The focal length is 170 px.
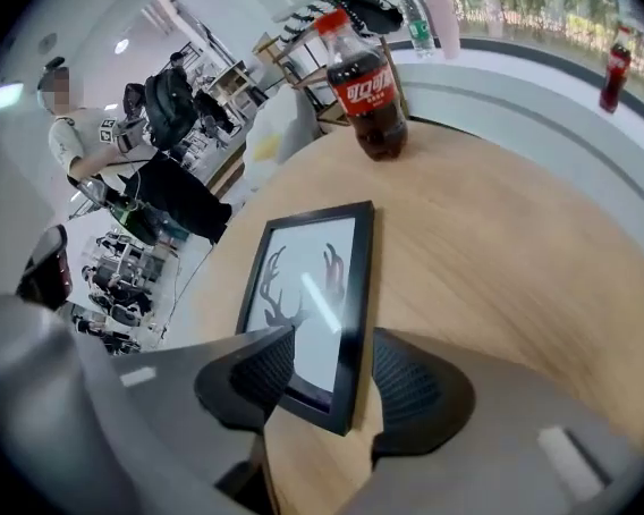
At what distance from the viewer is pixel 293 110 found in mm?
835

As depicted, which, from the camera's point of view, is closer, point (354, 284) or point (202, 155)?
point (354, 284)

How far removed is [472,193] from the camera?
0.384 feet

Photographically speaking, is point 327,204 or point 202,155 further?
point 202,155

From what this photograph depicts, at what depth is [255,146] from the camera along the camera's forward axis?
1.37 metres

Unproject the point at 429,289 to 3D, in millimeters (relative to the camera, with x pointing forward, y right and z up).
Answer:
(118, 83, -26)

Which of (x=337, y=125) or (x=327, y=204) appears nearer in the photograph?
(x=327, y=204)

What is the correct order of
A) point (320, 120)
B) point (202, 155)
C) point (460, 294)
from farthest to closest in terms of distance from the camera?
point (202, 155) → point (320, 120) → point (460, 294)

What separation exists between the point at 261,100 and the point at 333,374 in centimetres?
352.6

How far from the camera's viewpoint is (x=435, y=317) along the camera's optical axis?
10.9 centimetres

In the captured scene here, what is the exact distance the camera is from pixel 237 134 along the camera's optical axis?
7.131ft

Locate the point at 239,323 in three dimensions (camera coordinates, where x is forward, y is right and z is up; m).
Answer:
(0.209, -0.108, -0.087)

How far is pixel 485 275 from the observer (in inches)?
3.79

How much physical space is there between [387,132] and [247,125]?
2.95 m

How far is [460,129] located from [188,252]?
276.5 cm

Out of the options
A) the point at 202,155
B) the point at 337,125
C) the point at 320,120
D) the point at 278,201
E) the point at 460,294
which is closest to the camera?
the point at 460,294

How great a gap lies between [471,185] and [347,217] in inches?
5.10

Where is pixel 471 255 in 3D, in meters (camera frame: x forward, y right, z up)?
(0.107, 0.117, 0.000)

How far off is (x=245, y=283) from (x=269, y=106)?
5.207 ft

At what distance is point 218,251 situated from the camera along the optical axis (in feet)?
1.10

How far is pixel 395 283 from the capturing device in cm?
13.4

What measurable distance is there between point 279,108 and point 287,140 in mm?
358

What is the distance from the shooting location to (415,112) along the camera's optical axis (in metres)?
0.64
